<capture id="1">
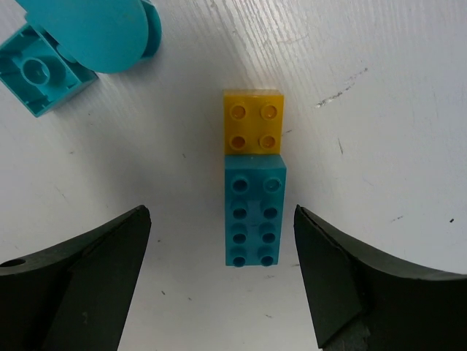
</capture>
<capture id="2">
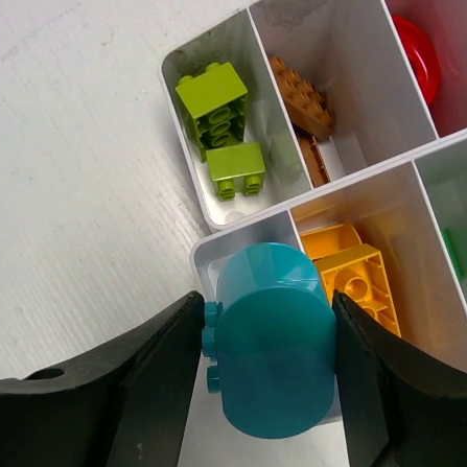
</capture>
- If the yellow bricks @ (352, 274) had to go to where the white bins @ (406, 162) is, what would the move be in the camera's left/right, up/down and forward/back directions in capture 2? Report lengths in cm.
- Right 1.6 cm, up 4.6 cm, back 3.6 cm.
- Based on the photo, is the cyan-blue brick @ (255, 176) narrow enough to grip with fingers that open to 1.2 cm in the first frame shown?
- Nope.
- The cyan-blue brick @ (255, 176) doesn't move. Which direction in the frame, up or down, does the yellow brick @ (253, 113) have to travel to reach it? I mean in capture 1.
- Down.
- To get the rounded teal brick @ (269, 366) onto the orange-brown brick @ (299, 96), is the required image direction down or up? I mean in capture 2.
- Up.
